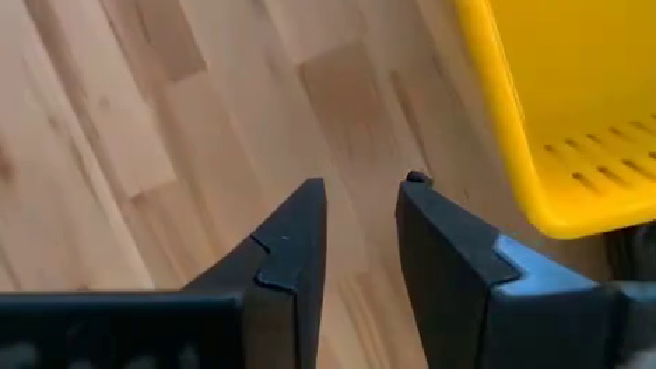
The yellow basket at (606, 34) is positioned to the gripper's right.
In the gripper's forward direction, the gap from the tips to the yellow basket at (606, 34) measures 12.2 centimetres.
